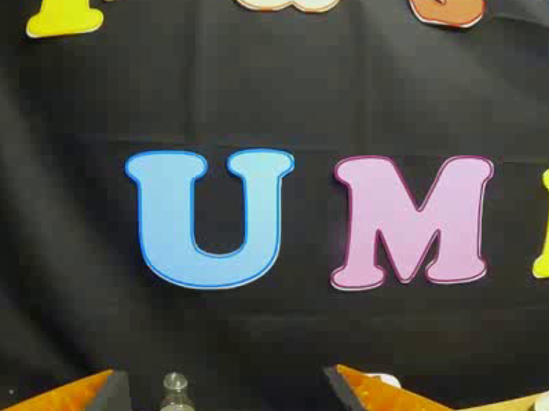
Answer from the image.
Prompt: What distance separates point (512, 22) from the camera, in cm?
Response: approx. 88.4 centimetres

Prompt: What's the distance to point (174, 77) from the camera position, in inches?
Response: approx. 32.2 inches

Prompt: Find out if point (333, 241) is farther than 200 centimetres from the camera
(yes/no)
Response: no

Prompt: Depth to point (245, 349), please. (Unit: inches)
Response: approx. 33.8 inches

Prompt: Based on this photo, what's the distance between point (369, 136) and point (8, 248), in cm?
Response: approx. 78.7 centimetres

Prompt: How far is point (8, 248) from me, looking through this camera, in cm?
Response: approx. 79.0 centimetres

